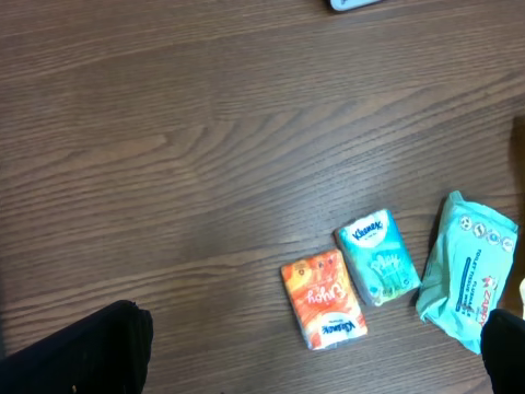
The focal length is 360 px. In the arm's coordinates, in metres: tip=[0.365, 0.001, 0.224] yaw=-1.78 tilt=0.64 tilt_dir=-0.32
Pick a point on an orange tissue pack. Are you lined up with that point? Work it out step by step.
Orange tissue pack: pixel (316, 278)
Where the gripper would land if lowered vertically: (293, 281)
Offset right in the picture ≈ 0.019 m
Offset up in the picture ≈ 0.002 m
Picture right, in the arm's axes = (cos(yaw), sin(yaw)) = (cos(-1.78), sin(-1.78)) = (-0.208, -0.978)
Picture up, in the arm's axes = (-sin(yaw), cos(yaw)) = (0.978, -0.208)
Move = offset right × picture right + offset up × picture up = 0.019 × (-0.208, -0.978) + 0.002 × (0.978, -0.208) = (-0.002, -0.019) m
New position = tip + move = (0.365, 0.001) + (-0.002, -0.019) = (0.363, -0.018) m
Length of the move = √((-0.002)² + (-0.019)²) = 0.019 m
Lined up (within 0.02 m)? 0.019 < 0.02, so yes
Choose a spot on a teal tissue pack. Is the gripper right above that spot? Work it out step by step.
Teal tissue pack: pixel (370, 240)
Where the gripper would land if lowered vertically: (293, 281)
Offset right in the picture ≈ 0.064 m
Offset up in the picture ≈ 0.034 m
Picture right, in the arm's axes = (cos(yaw), sin(yaw)) = (cos(-1.78), sin(-1.78)) = (-0.208, -0.978)
Picture up, in the arm's axes = (-sin(yaw), cos(yaw)) = (0.978, -0.208)
Move = offset right × picture right + offset up × picture up = 0.064 × (-0.208, -0.978) + 0.034 × (0.978, -0.208) = (0.020, -0.070) m
New position = tip + move = (0.365, 0.001) + (0.020, -0.070) = (0.385, -0.069) m
Length of the move = √(0.020² + (-0.070)²) = 0.073 m
Lined up (within 0.02 m)? 0.073 ≥ 0.02, so no
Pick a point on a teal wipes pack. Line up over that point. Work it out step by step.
Teal wipes pack: pixel (471, 256)
Where the gripper would land if lowered vertically: (293, 281)
Offset right in the picture ≈ 0.158 m
Offset up in the picture ≈ 0.020 m
Picture right, in the arm's axes = (cos(yaw), sin(yaw)) = (cos(-1.78), sin(-1.78)) = (-0.208, -0.978)
Picture up, in the arm's axes = (-sin(yaw), cos(yaw)) = (0.978, -0.208)
Move = offset right × picture right + offset up × picture up = 0.158 × (-0.208, -0.978) + 0.020 × (0.978, -0.208) = (-0.013, -0.159) m
New position = tip + move = (0.365, 0.001) + (-0.013, -0.159) = (0.352, -0.158) m
Length of the move = √((-0.013)² + (-0.159)²) = 0.160 m
Lined up before moving (within 0.02 m)? 0.160 ≥ 0.02, so no
